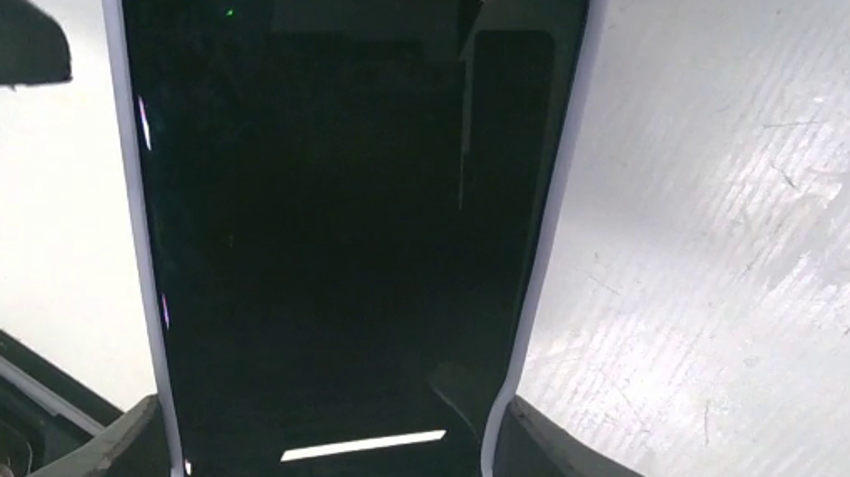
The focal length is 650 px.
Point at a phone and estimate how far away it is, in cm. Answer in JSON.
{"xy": [346, 97], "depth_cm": 10.2}
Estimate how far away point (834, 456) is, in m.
0.20
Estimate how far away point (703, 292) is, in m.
0.20
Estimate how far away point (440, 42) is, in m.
0.10
